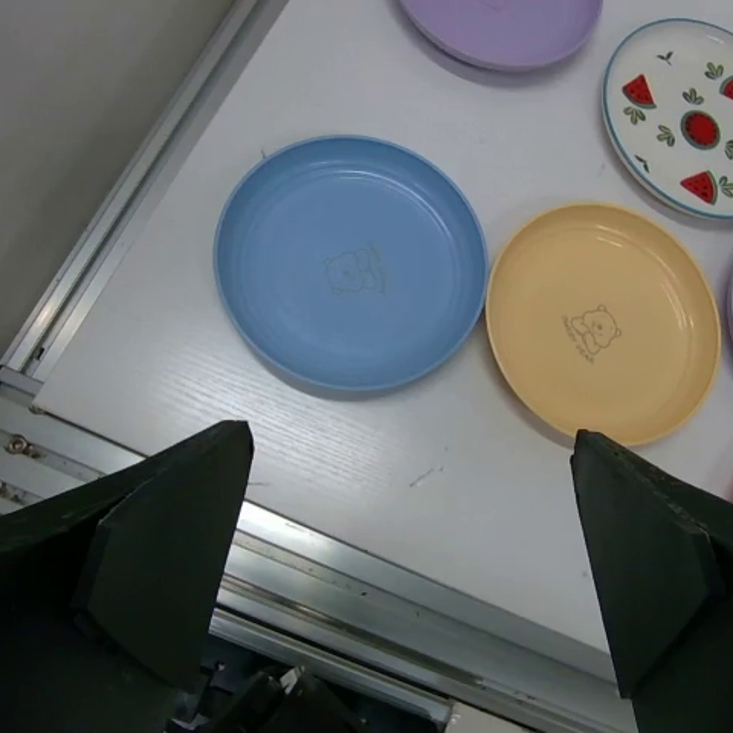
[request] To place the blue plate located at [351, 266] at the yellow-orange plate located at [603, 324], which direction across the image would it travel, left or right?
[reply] right
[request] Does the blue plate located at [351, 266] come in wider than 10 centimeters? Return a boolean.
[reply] true
